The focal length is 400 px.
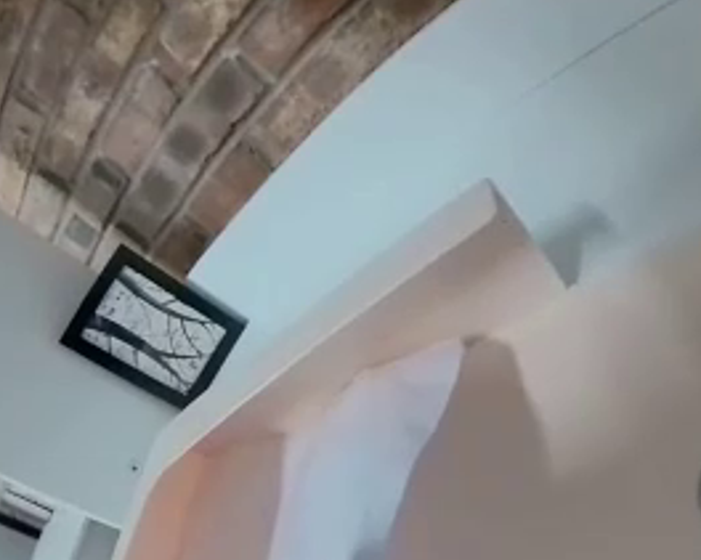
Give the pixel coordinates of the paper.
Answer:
[383,436]

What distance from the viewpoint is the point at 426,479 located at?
135mm

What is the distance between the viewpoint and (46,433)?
28.5 centimetres

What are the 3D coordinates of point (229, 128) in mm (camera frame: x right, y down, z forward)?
(-118, -154, 398)

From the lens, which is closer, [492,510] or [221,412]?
[492,510]

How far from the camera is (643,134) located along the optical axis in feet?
0.55

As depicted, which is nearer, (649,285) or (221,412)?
(649,285)

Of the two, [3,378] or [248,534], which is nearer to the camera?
[248,534]

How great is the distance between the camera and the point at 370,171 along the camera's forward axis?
327 millimetres

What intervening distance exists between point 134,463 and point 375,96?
379mm

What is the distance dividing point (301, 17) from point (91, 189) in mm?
304

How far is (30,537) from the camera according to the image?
4.779ft

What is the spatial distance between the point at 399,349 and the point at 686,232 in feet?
0.38

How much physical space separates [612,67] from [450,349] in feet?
0.71

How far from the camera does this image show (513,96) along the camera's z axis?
27.4 cm

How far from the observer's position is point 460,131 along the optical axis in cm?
29.5

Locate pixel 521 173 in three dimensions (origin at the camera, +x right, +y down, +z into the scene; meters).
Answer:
(0.095, -0.062, 0.220)

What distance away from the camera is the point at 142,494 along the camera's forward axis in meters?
0.17
